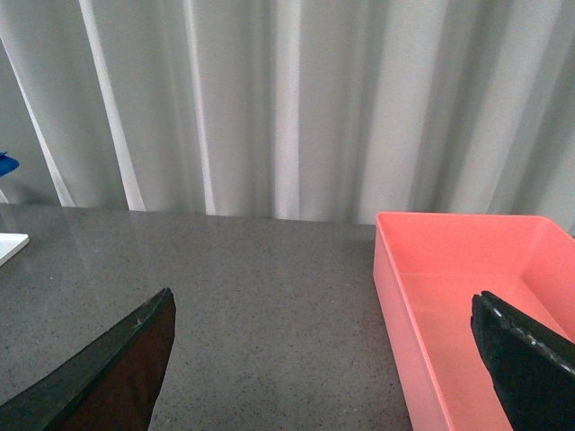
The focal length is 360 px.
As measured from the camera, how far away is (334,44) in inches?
21.12

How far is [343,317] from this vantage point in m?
0.465

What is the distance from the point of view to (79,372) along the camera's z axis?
0.068m

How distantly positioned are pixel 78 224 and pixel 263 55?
460 mm

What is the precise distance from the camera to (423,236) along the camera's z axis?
51.8 cm

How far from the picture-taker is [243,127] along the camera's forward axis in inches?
24.71

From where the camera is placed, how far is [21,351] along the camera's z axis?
422mm

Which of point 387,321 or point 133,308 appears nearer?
point 387,321

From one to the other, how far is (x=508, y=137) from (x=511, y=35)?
146 millimetres

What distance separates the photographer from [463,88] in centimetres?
56.8

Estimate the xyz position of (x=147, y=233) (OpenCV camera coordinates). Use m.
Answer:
(-0.251, 0.025, 0.641)

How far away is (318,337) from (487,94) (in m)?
0.446

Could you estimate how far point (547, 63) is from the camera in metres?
0.508

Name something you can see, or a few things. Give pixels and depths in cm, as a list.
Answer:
- bin (431, 270): 54.4 cm

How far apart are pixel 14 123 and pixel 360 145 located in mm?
635

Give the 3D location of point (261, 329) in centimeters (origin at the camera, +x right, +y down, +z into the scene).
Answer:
(-3.2, 13.8, 44.8)

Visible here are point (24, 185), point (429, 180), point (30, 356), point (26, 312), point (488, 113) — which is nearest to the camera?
point (30, 356)

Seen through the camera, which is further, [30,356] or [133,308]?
[133,308]
